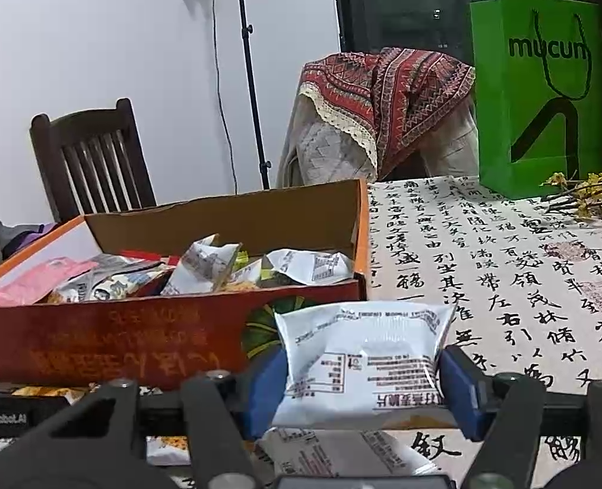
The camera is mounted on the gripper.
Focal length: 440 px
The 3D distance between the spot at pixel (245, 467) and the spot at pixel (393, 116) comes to 1103 millimetres.
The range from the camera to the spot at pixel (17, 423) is 154 millimetres.
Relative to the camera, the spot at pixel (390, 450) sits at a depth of 176 millimetres.
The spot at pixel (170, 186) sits 1551 millimetres from the camera.
